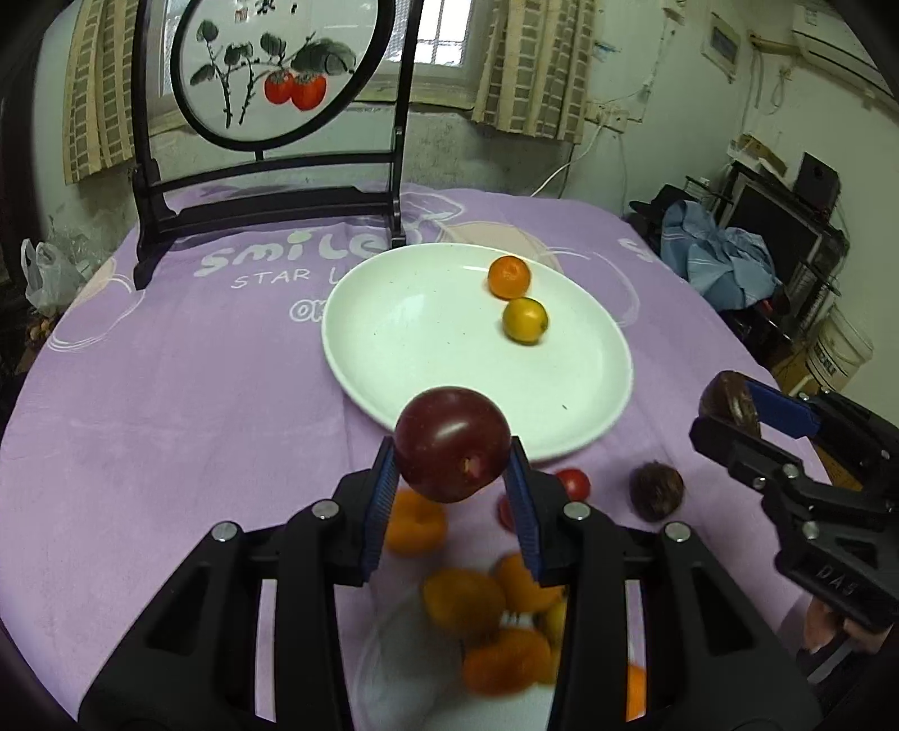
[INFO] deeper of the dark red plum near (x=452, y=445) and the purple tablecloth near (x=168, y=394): purple tablecloth
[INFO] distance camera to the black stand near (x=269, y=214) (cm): 37
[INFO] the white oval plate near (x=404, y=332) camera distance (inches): 11
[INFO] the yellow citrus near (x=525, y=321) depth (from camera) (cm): 28
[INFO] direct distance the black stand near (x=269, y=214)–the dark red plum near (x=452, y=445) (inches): 16
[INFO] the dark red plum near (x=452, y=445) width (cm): 4
